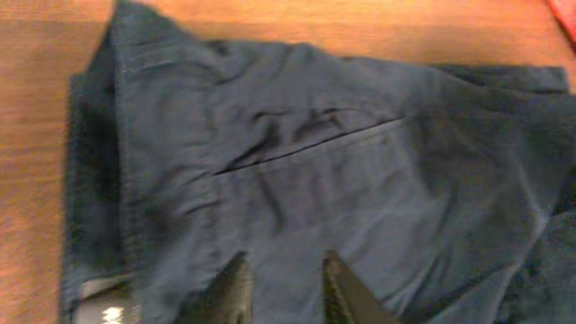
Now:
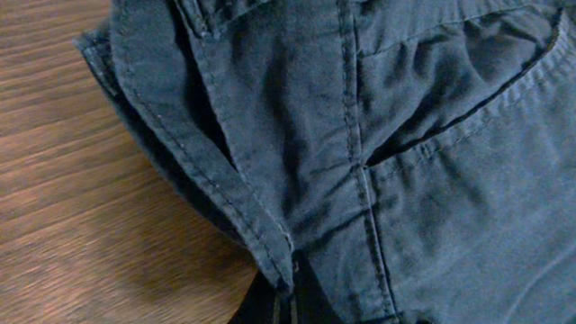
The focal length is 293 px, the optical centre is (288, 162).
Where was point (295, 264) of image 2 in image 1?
on the gripper
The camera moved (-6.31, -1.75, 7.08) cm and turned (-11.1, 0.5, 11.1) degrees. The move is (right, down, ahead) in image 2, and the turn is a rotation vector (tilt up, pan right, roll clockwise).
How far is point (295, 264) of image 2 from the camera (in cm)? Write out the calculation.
Match in image 1: it moves with the camera, so can't triangulate
Depth by eye ≈ 8.1 cm
